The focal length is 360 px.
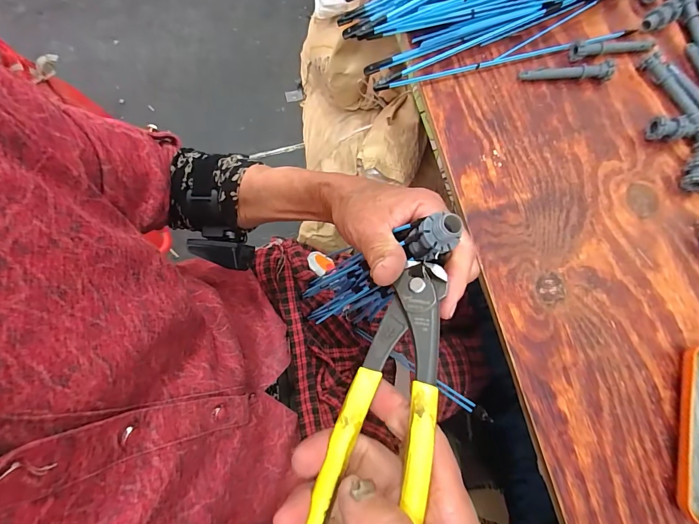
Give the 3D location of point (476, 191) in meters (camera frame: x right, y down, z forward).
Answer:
(0.134, -0.074, 0.374)

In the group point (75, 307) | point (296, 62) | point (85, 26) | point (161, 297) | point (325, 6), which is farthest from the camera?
point (85, 26)

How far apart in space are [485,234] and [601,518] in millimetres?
263

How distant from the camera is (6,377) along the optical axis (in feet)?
0.481

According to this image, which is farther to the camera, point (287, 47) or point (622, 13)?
point (287, 47)

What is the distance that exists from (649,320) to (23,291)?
0.473 metres

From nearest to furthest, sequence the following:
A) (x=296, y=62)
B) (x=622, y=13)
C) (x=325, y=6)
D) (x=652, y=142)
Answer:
1. (x=652, y=142)
2. (x=622, y=13)
3. (x=325, y=6)
4. (x=296, y=62)

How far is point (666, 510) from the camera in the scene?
305 mm

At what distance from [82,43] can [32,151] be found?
5.998ft

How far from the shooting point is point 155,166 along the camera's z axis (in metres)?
0.304

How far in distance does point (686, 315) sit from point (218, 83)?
1.523m

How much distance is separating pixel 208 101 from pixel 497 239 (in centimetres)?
137.9

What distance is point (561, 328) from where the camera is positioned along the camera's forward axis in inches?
13.36

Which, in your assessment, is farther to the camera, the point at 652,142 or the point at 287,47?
the point at 287,47

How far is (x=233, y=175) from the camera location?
33.0cm

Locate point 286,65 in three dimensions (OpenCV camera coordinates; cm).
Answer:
(-24.3, -75.5, 137.3)

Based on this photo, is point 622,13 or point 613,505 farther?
point 622,13

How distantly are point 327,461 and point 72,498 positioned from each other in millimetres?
118

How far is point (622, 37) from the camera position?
1.376 feet

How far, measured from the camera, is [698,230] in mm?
360

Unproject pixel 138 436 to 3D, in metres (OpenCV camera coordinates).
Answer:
(-0.127, 0.105, 0.216)

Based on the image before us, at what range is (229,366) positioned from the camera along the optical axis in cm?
33.0

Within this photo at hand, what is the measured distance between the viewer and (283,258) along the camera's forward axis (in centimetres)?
50.2
